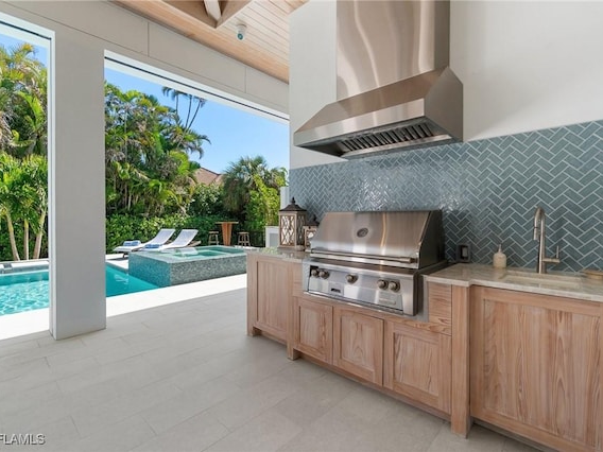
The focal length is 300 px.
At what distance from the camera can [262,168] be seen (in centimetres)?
1295

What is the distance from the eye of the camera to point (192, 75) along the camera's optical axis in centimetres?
404

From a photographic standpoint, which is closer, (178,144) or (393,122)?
(393,122)

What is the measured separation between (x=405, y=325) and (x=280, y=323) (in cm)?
123

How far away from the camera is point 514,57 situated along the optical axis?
2.05 metres

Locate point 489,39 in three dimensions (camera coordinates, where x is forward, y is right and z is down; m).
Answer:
(2.15, 1.40, -1.38)

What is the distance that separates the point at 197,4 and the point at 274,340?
3791mm

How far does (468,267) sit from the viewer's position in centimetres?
200

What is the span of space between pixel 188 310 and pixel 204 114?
47.2 ft

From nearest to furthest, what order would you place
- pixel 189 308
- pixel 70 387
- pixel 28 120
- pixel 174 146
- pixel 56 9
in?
pixel 70 387 < pixel 56 9 < pixel 189 308 < pixel 28 120 < pixel 174 146

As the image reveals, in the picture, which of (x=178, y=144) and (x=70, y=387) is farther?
(x=178, y=144)

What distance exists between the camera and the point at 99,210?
10.7 ft

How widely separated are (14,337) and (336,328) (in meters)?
3.23

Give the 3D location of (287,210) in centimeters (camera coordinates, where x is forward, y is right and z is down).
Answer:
(318, -15, -16)

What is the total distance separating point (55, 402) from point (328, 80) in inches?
138

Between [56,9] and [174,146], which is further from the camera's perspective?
[174,146]

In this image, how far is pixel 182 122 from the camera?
48.0 feet

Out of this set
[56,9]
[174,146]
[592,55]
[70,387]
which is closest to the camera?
[592,55]

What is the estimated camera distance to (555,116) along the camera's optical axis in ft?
6.21

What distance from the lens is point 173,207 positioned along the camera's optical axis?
1189 centimetres

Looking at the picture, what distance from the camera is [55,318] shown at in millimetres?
2994

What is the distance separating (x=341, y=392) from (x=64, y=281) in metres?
2.88

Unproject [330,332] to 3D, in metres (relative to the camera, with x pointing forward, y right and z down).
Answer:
(2.25, 0.23, 0.81)
